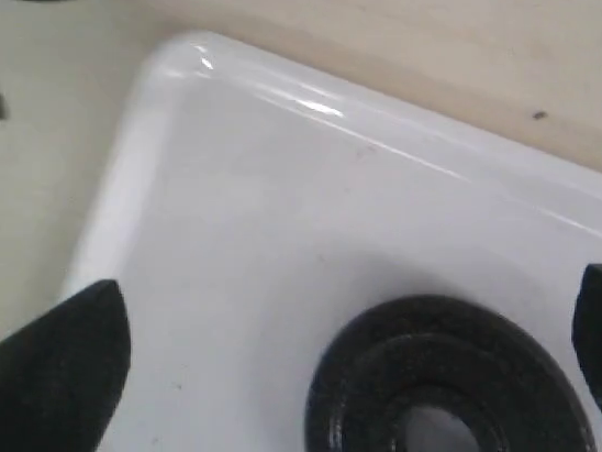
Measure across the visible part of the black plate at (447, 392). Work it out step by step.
True span ≈ 7.8 cm
Edges: (316, 373), (561, 373)
Span in the image = 561 − 316 = 245 px
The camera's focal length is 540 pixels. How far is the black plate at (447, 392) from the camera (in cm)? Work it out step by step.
Distance = focal length × true span / span in the image = 540 × 7.8 / 245 = 17.2 cm
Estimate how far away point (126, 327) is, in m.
0.12
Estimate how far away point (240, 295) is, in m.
0.21
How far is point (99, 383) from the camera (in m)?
0.10
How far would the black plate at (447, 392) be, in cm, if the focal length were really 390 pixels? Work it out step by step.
Distance = focal length × true span / span in the image = 390 × 7.8 / 245 = 12.4 cm
